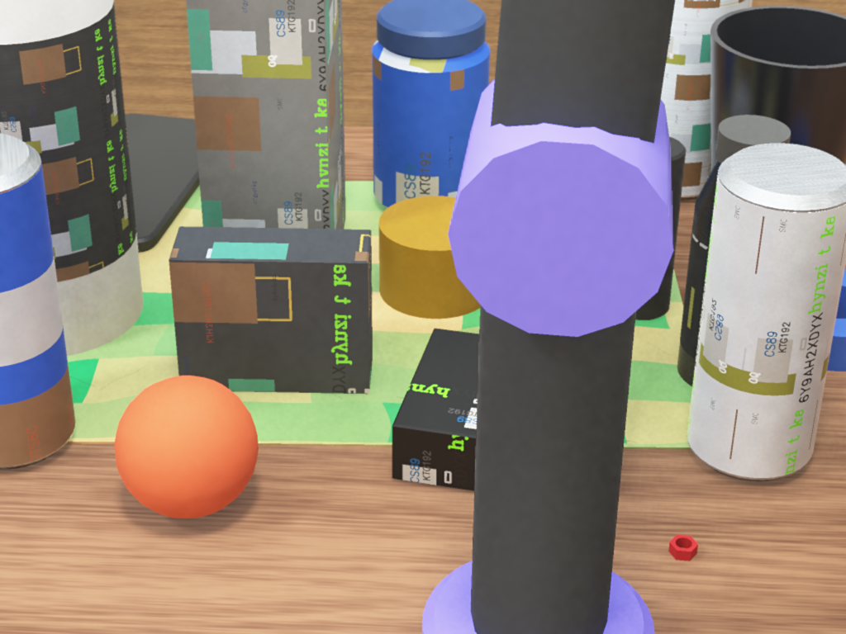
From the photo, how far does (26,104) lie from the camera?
2.198ft

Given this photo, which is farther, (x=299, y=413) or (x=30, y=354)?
(x=299, y=413)

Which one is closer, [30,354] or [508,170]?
[508,170]

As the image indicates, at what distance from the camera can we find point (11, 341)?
63.0 centimetres

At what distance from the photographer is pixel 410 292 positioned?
764 mm

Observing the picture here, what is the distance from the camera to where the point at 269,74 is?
2.345ft

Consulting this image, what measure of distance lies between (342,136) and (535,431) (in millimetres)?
374

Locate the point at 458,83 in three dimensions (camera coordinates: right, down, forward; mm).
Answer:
(18, -119, 808)

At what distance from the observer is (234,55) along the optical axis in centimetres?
71.1

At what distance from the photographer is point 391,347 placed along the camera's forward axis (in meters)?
0.747

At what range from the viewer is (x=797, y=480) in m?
0.664

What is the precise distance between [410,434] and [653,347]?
0.157 m

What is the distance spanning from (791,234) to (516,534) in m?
0.177

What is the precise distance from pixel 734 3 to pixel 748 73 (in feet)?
0.241

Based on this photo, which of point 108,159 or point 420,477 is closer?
point 420,477

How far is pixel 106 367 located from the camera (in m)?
0.730

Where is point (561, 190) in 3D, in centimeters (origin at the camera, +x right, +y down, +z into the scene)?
(3.7, -3.4, 42.0)
